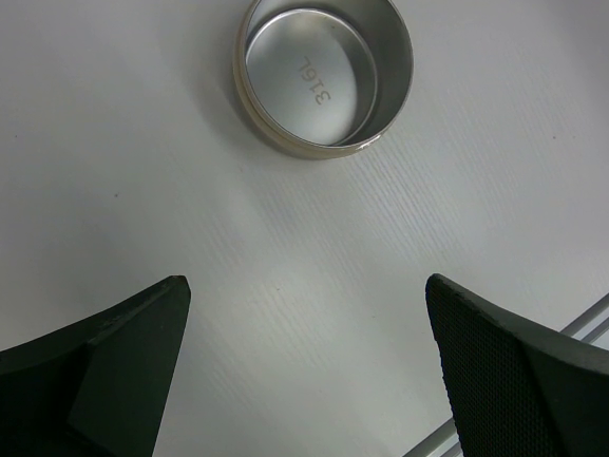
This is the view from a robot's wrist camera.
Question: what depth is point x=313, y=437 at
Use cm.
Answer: 32.0

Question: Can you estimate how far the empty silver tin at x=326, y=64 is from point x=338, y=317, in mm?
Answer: 188

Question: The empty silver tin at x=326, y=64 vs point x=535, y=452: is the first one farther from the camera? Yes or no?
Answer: Yes

